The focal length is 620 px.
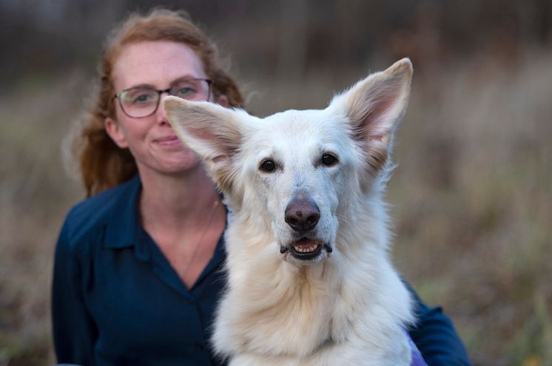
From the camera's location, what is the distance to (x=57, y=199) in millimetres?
6402

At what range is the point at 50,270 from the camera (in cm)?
501

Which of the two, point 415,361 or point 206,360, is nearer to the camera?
point 415,361

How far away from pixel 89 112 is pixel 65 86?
5.06m

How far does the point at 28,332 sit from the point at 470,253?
12.1 ft

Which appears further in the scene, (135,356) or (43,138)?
(43,138)

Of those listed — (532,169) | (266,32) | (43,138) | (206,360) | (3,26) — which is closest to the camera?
(206,360)

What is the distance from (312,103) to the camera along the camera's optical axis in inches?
371

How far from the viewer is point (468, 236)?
5.89 m

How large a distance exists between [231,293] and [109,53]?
5.07 feet

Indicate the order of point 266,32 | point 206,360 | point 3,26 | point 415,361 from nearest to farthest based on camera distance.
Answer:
point 415,361 → point 206,360 → point 3,26 → point 266,32

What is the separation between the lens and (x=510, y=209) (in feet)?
19.2

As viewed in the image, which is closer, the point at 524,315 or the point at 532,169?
the point at 524,315

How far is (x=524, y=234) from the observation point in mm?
5043

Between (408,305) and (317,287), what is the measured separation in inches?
15.1

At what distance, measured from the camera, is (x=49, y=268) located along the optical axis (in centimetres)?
503

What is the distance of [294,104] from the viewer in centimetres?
952

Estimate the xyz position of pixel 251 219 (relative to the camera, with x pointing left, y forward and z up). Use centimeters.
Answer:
(10, 263, -15)

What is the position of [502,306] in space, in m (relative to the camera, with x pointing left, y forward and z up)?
(-1.72, 4.75, -0.94)

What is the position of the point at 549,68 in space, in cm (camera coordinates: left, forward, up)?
(-367, 837, 154)

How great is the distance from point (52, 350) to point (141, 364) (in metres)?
1.31

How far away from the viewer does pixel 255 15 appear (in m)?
16.9

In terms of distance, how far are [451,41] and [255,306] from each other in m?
10.4
